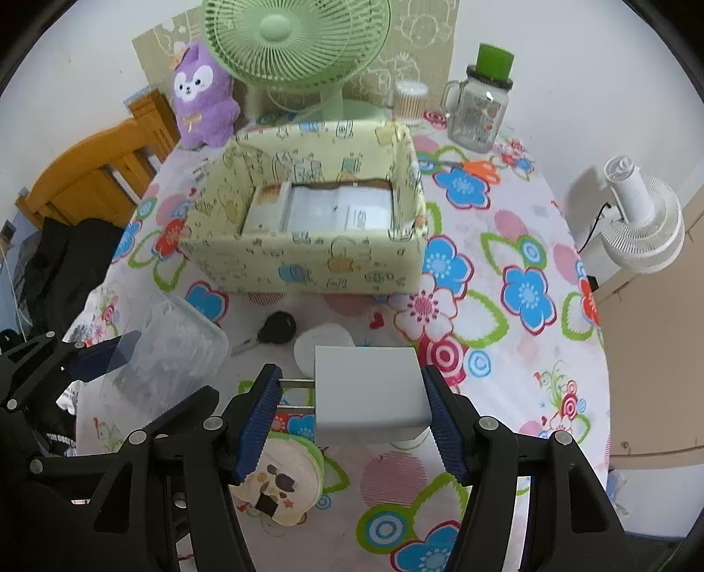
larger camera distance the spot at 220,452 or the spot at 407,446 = the spot at 407,446
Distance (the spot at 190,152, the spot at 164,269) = 27.9 centimeters
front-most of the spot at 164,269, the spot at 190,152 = the spot at 164,269
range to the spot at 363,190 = 31.0 centimeters
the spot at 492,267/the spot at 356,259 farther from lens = the spot at 492,267
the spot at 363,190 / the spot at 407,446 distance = 28.1 centimeters
